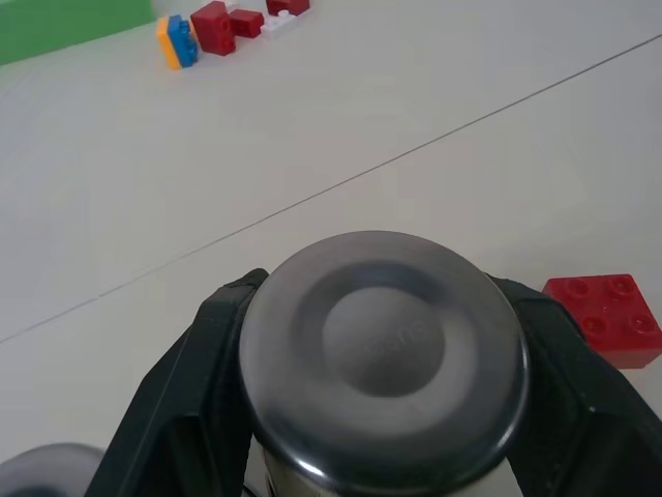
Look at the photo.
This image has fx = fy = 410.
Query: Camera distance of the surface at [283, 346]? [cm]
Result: About 6.3cm.
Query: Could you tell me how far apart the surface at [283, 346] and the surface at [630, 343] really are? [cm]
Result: Close to 13.1cm.
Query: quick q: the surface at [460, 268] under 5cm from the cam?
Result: Nope.
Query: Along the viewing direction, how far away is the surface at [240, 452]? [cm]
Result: It's about 7.0cm away.
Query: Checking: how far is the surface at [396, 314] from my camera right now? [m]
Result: Somewhere near 0.067m.
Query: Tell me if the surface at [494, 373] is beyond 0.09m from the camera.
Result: Nope.
